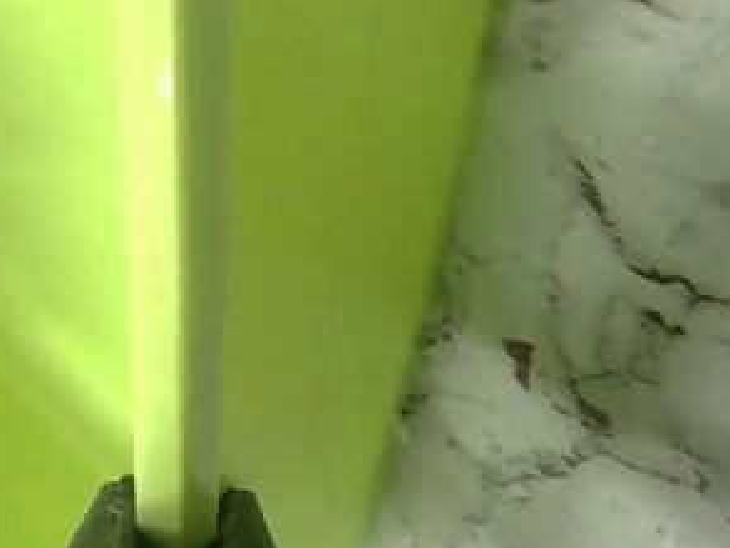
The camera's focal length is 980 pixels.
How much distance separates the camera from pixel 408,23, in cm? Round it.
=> roughly 14 cm
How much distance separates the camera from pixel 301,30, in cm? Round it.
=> roughly 13 cm
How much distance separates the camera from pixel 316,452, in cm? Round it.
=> roughly 18 cm
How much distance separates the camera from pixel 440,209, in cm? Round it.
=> roughly 17 cm
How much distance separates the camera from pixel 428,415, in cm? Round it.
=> roughly 20 cm
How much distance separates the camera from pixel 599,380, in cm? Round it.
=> roughly 16 cm
